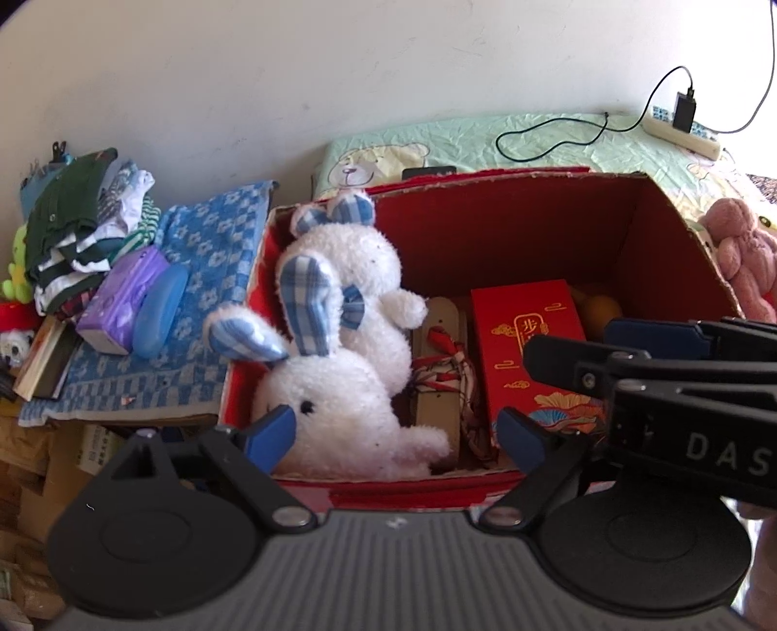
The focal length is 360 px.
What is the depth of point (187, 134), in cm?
51.9
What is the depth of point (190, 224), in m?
0.527
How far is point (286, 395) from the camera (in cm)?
15.7
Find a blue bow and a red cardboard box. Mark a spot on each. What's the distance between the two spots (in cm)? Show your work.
Blue bow: pixel (352, 316), depth ≈ 20.7 cm
Red cardboard box: pixel (608, 231), depth ≈ 25.7 cm
Offset in the image plane ≈ 21.2 cm
Depth offset = 25.7 - 20.7 = 5.0 cm
Straight-line distance = √(offset in the image plane² + depth offset²) = √(21.2² + 5.0²) = 21.8 cm
